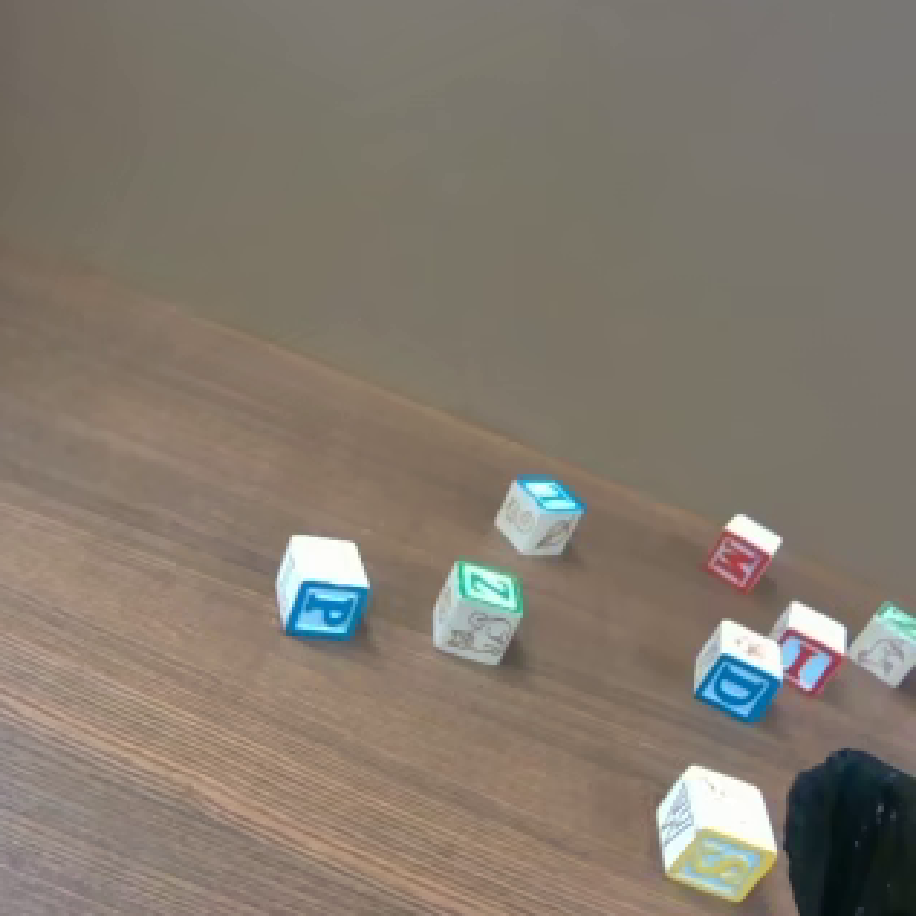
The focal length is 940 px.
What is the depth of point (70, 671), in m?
0.33
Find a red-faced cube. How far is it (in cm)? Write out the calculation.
Pixel: (807, 637)
Opposite edges: (774, 626), (837, 668)
Size in the image = √((837 − 774)² + (668 − 626)²) = 76 px
Real size ≈ 3.7 cm
Distance = focal length × real size ÷ size in the image = 940 × 3.7 ÷ 76 = 45.8 cm
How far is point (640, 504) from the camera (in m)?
0.61
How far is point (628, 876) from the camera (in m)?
0.33
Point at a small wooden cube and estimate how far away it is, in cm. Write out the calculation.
Pixel: (718, 842)
Opposite edges: (698, 889), (735, 780)
Size in the image = √((735 − 698)² + (889 − 780)²) = 115 px
Real size ≈ 4.1 cm
Distance = focal length × real size ÷ size in the image = 940 × 4.1 ÷ 115 = 33.5 cm
